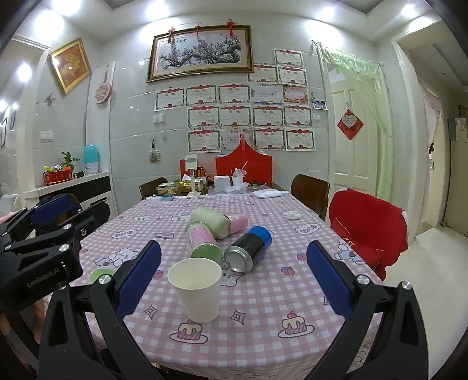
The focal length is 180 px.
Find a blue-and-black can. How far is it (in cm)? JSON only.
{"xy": [249, 248], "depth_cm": 32.9}
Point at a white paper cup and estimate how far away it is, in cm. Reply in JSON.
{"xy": [195, 279], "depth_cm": 24.9}
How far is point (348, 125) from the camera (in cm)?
186.2
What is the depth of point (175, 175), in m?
1.475
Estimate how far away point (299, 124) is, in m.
1.391
